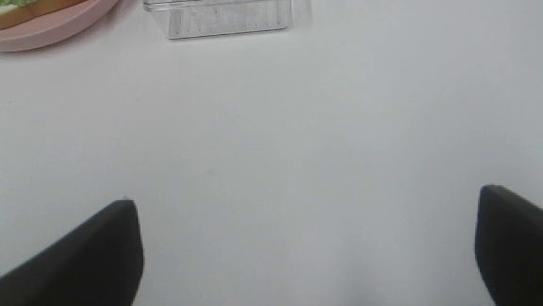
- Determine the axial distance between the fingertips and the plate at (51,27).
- 13.0 inches
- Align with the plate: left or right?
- left
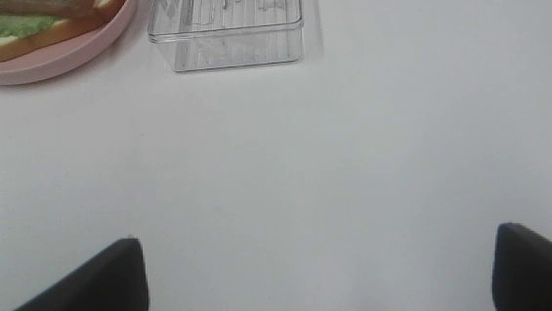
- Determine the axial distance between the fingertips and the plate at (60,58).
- 13.1 inches
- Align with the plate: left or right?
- left
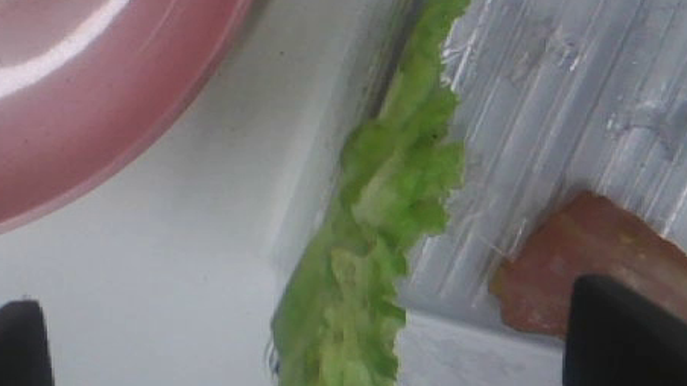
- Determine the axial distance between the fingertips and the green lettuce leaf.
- 3.8 inches
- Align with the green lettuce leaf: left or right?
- right
